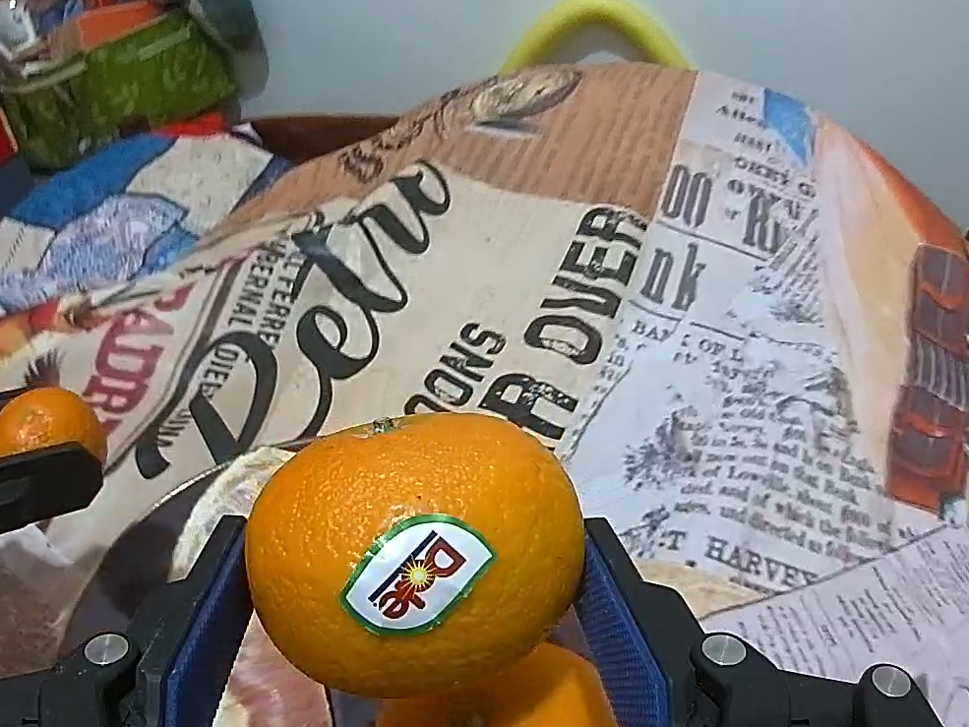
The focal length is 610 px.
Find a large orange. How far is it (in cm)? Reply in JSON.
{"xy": [413, 553], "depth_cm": 8.1}
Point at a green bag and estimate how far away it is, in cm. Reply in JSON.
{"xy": [156, 73], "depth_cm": 128.3}
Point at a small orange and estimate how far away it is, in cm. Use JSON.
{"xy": [46, 415], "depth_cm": 14.6}
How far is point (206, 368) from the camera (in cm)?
30.5
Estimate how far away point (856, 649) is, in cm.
15.5
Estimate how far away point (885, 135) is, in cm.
92.6
